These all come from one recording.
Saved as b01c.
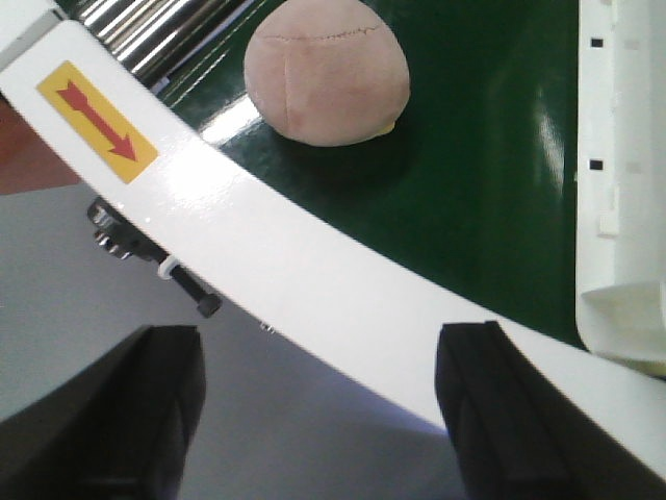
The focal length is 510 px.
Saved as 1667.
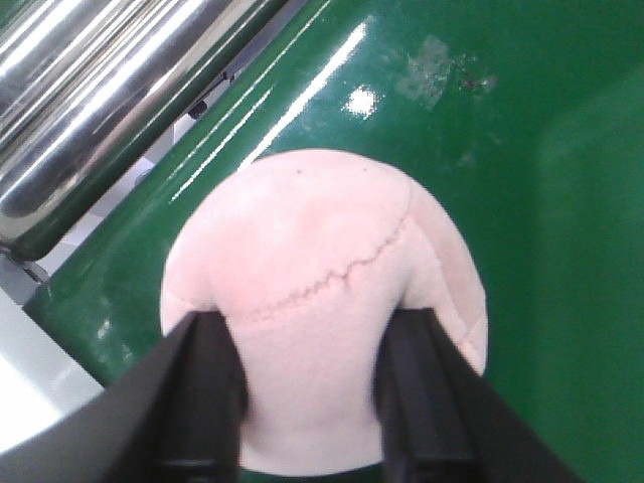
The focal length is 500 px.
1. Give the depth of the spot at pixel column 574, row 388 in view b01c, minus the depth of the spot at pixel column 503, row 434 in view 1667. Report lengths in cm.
17.3 cm
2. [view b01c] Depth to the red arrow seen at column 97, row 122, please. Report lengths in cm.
30.3 cm
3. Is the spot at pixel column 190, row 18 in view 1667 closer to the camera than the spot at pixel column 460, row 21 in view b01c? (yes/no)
yes
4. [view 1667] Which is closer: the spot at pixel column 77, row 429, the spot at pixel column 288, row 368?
the spot at pixel column 77, row 429
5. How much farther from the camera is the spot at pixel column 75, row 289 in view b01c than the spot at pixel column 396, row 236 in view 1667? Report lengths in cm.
105.0 cm
